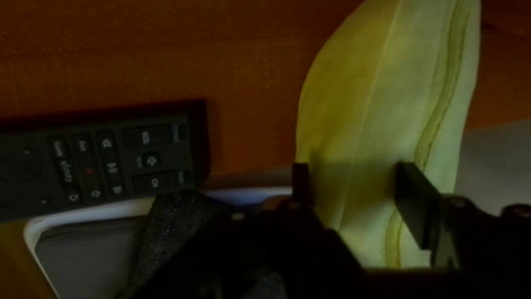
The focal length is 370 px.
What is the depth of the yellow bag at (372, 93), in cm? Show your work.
Real size ≈ 7.2 cm
Opposite edges: (306, 77), (466, 117)
Size in pixels = √((466 − 306)² + (117 − 77)²) = 165 px
Distance from the camera = focal length × real size / size in pixels = 370 × 7.2 / 165 = 16.1 cm
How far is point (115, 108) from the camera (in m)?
0.166
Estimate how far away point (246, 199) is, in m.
0.457
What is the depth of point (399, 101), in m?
0.150
